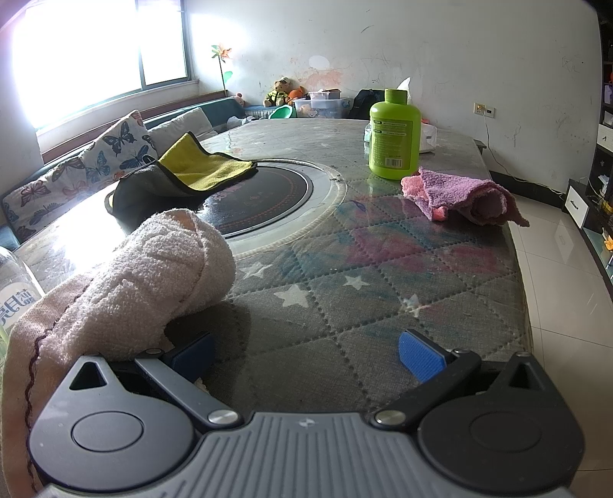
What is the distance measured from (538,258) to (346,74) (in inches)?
79.55

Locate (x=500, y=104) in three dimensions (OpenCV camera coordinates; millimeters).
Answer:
(1494, -1225, 1521)

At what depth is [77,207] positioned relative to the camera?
0.406 m

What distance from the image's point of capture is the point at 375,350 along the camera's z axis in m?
0.152

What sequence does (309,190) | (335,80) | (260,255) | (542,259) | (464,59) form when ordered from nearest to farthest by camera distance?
(260,255) → (309,190) → (542,259) → (464,59) → (335,80)

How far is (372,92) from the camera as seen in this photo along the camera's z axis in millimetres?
1911

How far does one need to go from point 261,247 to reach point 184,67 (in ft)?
11.612

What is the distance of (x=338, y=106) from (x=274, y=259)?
7.109 feet

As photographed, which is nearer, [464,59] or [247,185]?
[247,185]

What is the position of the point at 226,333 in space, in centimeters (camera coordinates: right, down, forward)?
(-4.8, 4.2, 16.8)

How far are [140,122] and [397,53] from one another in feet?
6.557

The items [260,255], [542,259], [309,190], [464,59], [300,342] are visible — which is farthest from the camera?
[464,59]

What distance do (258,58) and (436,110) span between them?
5.651 ft

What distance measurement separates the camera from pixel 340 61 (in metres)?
1.954

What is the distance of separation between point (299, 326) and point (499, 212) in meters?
0.207

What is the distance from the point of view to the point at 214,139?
67.2 centimetres

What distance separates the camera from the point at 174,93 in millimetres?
2472

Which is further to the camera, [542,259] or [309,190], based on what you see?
[542,259]

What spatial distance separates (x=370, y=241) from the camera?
0.780ft

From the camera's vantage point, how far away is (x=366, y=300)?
0.184 metres

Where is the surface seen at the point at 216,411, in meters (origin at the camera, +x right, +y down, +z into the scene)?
(-0.021, 0.035, 0.061)

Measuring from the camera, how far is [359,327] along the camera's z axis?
0.546ft

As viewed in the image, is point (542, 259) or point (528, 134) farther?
point (528, 134)
